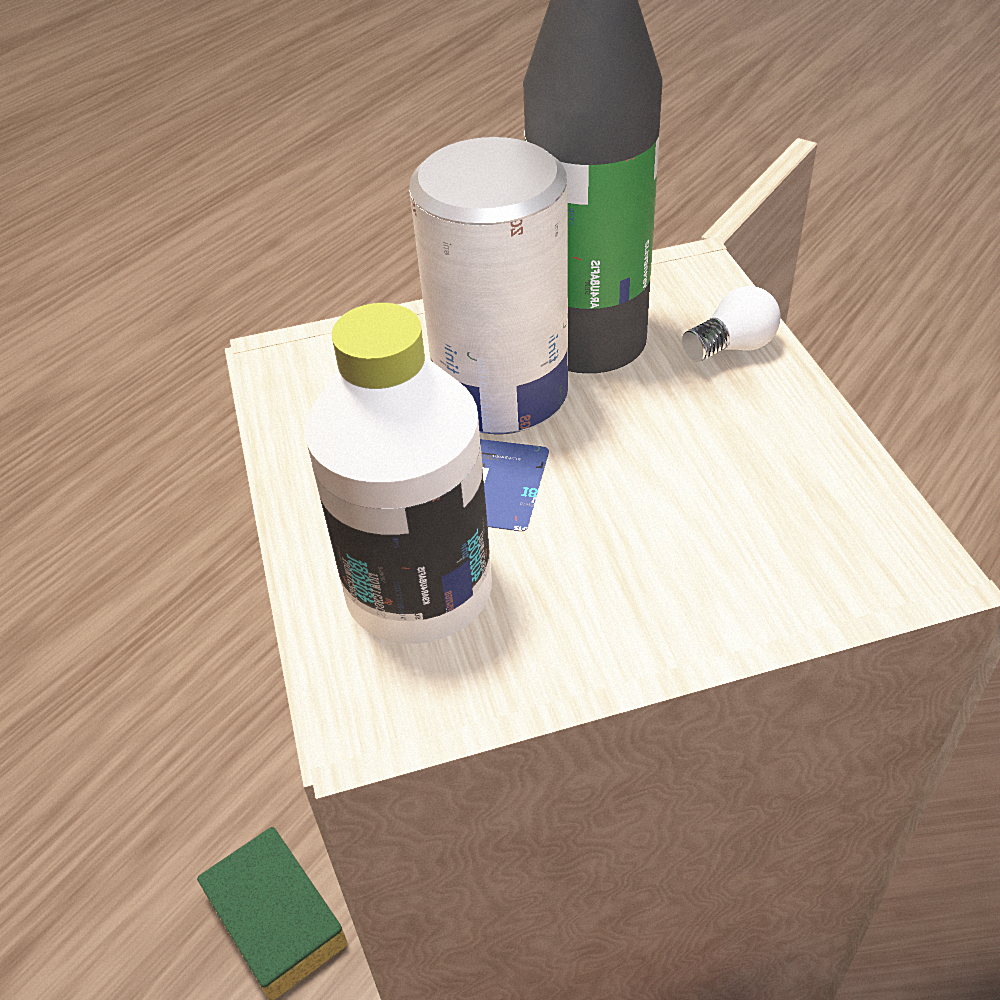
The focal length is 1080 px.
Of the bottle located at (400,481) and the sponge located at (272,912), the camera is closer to the bottle.
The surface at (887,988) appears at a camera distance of 72.6 centimetres.
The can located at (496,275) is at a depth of 44.6 centimetres.
